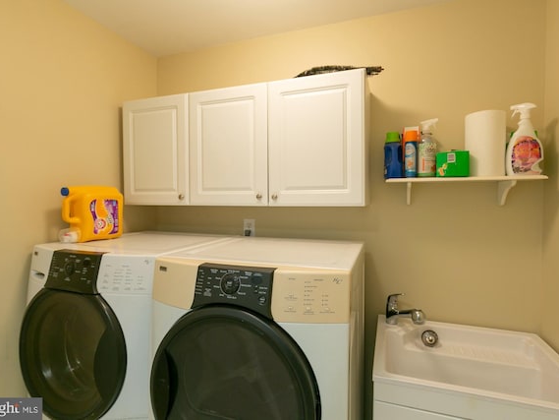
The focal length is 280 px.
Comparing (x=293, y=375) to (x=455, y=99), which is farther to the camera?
(x=455, y=99)

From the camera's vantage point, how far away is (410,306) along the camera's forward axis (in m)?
1.60

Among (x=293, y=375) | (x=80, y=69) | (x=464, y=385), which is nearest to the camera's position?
(x=293, y=375)

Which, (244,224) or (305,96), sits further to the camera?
(244,224)

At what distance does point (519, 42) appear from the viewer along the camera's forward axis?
1383mm

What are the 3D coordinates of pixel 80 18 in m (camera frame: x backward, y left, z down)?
(-1.70, 1.19, -1.14)

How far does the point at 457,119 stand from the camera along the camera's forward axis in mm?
1490

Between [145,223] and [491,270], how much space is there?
2306 millimetres

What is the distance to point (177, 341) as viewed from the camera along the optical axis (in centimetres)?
105

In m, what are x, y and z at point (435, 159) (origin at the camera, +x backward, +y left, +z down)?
(-1.37, -0.79, -0.25)

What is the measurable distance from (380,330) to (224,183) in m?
1.21

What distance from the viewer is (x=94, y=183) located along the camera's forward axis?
180cm

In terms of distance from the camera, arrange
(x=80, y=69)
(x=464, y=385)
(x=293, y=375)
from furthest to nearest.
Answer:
(x=80, y=69) → (x=464, y=385) → (x=293, y=375)

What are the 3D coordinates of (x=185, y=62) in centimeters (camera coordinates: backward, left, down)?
(-213, 71, -112)

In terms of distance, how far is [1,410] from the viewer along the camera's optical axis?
1343 mm

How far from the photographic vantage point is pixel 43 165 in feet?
5.02

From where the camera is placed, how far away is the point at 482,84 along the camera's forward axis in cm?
144

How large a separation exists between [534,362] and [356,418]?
885 mm

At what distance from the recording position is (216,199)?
1.70 metres

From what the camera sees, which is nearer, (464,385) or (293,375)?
(293,375)

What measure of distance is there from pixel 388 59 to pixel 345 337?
5.09 ft

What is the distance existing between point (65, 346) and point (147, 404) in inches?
21.9

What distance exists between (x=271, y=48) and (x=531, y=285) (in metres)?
2.06
